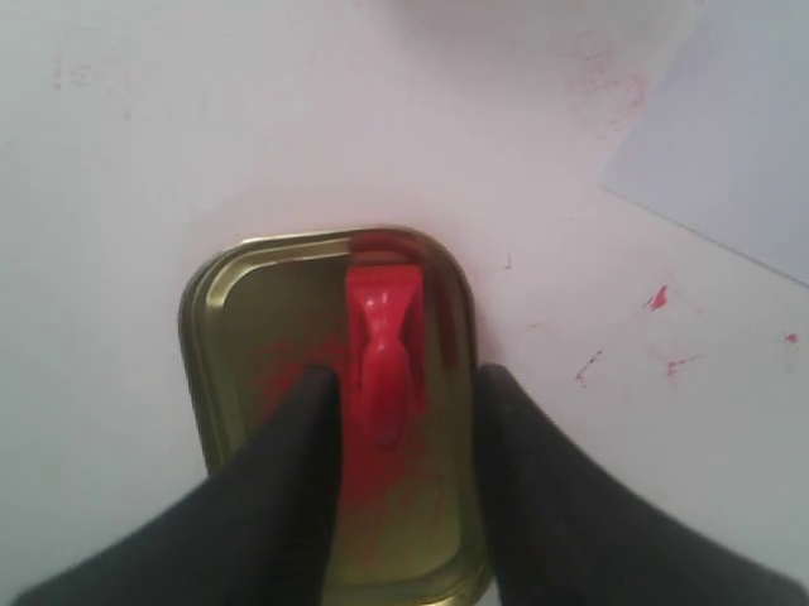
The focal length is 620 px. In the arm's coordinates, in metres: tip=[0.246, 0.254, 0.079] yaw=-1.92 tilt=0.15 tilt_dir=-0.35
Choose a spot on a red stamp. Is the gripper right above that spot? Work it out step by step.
Red stamp: at (379, 340)
Spot straight below the gripper: (398, 375)
Gap right in the image ≈ -0.005 m
Gap up in the image ≈ 0.009 m
Image right, in the arm's axes = (cos(yaw), sin(yaw)) = (cos(-1.92), sin(-1.92)) = (-0.342, -0.940)
Image up, in the arm's axes = (-sin(yaw), cos(yaw)) = (0.940, -0.342)
Move = gap right · image right + gap up · image up = -0.005 · (-0.342, -0.940) + 0.009 · (0.940, -0.342) = (0.010, 0.002) m
Target = tip + move = (0.246, 0.254) + (0.010, 0.002) = (0.256, 0.256) m
Length of the move = √(0.010² + 0.002²) = 0.010 m
Lined up (within 0.02 m)? 0.010 < 0.02, so yes
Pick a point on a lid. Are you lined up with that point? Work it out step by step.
Lid: at (201, 330)
Spot straight below the gripper: (398, 375)
Gap right in the image ≈ -0.060 m
Gap up in the image ≈ 0.001 m
Image right, in the arm's axes = (cos(yaw), sin(yaw)) = (cos(-1.92), sin(-1.92)) = (-0.342, -0.940)
Image up, in the arm's axes = (-sin(yaw), cos(yaw)) = (0.940, -0.342)
Move = gap right · image right + gap up · image up = -0.060 · (-0.342, -0.940) + 0.001 · (0.940, -0.342) = (0.021, 0.056) m
Target = tip + move = (0.246, 0.254) + (0.021, 0.056) = (0.267, 0.310) m
Length of the move = √(0.021² + 0.056²) = 0.060 m
Lined up (within 0.02 m)? 0.060 ≥ 0.02, so no
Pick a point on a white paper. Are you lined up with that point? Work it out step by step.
White paper: at (747, 152)
Spot straight below the gripper: (398, 375)
Gap right in the image ≈ 0.103 m
Gap up in the image ≈ 0.057 m
Image right, in the arm's axes = (cos(yaw), sin(yaw)) = (cos(-1.92), sin(-1.92)) = (-0.342, -0.940)
Image up, in the arm's axes = (-sin(yaw), cos(yaw)) = (0.940, -0.342)
Move = gap right · image right + gap up · image up = 0.103 · (-0.342, -0.940) + 0.057 · (0.940, -0.342) = (0.018, -0.116) m
Target = tip + move = (0.246, 0.254) + (0.018, -0.116) = (0.264, 0.138) m
Length of the move = √(0.018² + (-0.116)²) = 0.117 m
Lined up (within 0.02 m)? 0.117 ≥ 0.02, so no
